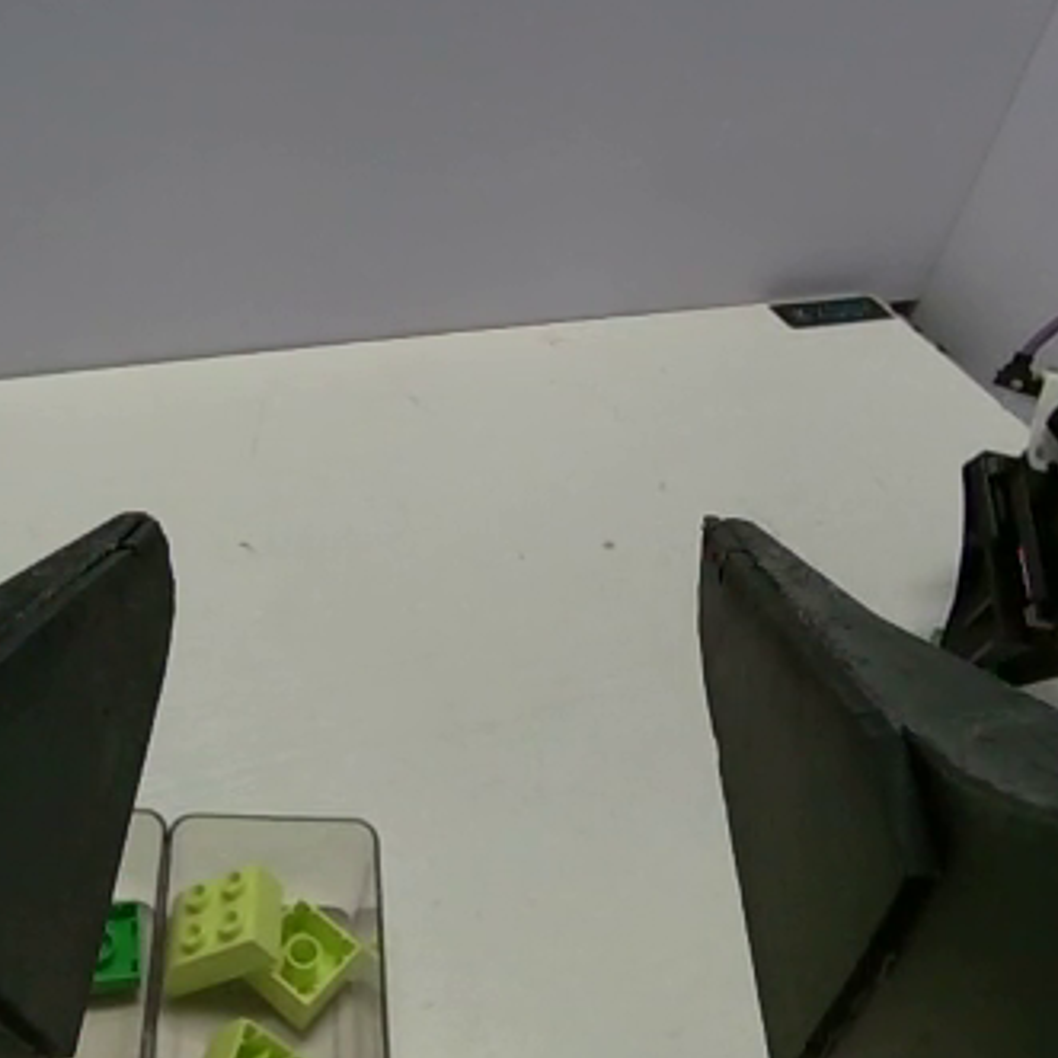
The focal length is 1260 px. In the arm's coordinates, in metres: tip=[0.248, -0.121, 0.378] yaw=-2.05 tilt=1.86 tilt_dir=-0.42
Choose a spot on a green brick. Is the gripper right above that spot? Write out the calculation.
Green brick: at (225, 918)
Where the gripper would land: below the picture
Gap right in the picture ~ -0.024 m
Gap up in the picture ~ 0.159 m
Picture right, in the arm's axes = (cos(yaw), sin(yaw)) = (cos(-2.05), sin(-2.05)) = (-0.461, -0.887)
Picture up, in the arm's axes = (-sin(yaw), cos(yaw)) = (0.887, -0.461)
Move = gap right * picture right + gap up * picture up = -0.024 * (-0.461, -0.887) + 0.159 * (0.887, -0.461) = (0.152, -0.052) m
Target = tip + move = (0.248, -0.121) + (0.152, -0.052) = (0.400, -0.173) m
Length of the move = sqrt(0.152**2 + (-0.052)**2) = 0.161 m
Lined up (within 0.02 m)? 0.161 >= 0.02, so no
